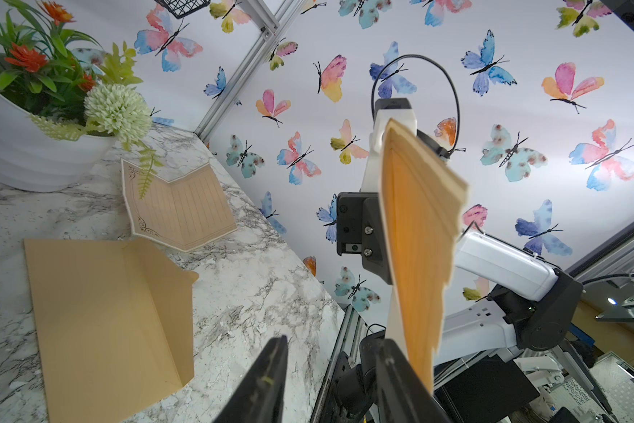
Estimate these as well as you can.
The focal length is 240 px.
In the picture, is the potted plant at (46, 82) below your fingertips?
no
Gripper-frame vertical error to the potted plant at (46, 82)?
up: 8.5 centimetres
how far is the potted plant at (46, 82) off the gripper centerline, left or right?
left: 30.8 centimetres
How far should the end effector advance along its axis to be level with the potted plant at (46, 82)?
23.2 centimetres
